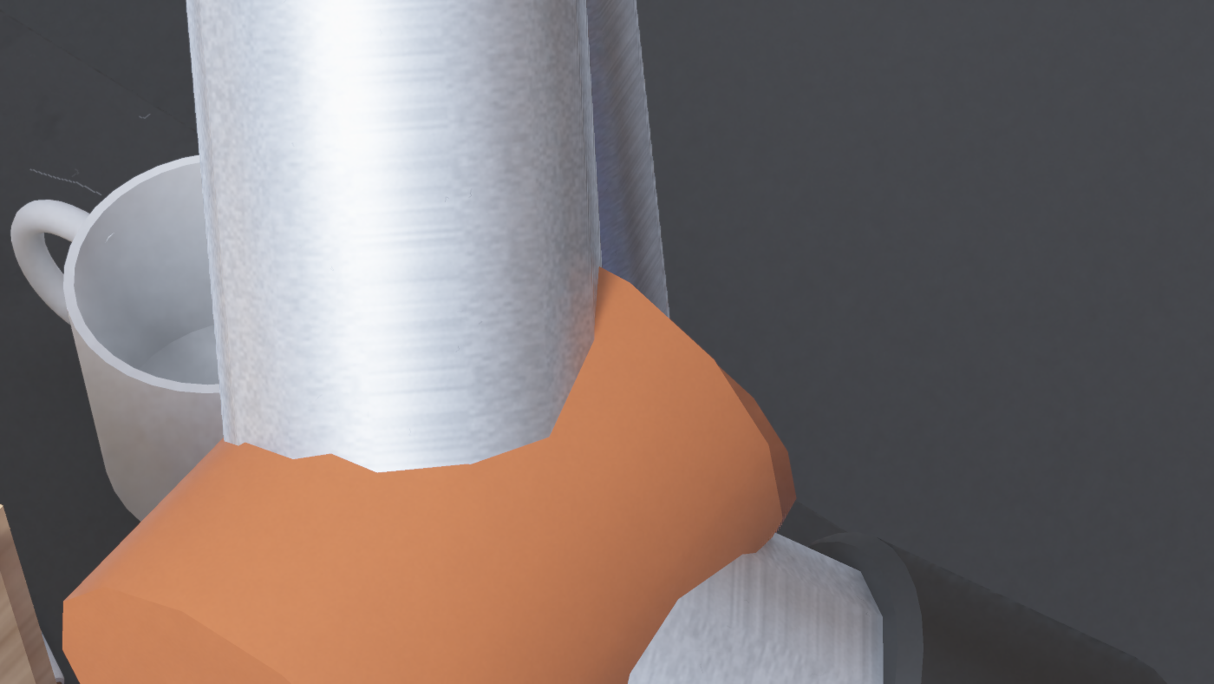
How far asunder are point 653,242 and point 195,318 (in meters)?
0.28

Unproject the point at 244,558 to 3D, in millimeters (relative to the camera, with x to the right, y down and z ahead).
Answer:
(-53, 32, 368)

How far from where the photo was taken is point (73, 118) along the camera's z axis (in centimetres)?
87.0

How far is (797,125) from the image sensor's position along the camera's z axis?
1.76m

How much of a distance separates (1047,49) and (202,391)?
1.21m

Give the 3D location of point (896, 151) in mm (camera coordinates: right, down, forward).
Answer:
(200, -132, 1742)

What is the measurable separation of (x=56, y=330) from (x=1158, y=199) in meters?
1.07

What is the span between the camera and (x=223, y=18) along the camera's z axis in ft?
1.24

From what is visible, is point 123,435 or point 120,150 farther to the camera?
point 120,150

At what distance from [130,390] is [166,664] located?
0.34 meters

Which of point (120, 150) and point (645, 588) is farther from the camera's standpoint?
point (120, 150)

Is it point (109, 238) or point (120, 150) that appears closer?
point (109, 238)

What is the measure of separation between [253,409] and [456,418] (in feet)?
0.11

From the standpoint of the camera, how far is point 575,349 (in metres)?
0.39

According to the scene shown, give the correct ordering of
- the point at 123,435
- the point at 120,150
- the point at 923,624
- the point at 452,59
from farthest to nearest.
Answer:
the point at 120,150, the point at 123,435, the point at 923,624, the point at 452,59

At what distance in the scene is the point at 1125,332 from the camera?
164.7 centimetres

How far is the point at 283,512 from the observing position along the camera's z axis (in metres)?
0.37

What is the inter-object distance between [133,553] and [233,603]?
2.5 centimetres

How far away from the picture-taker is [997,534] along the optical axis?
1547 millimetres

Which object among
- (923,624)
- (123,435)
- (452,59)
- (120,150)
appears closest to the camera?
(452,59)

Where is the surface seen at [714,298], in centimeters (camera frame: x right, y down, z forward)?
(7.1, -2.9, 165.9)

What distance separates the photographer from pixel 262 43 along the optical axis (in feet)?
1.22

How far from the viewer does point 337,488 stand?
0.38m
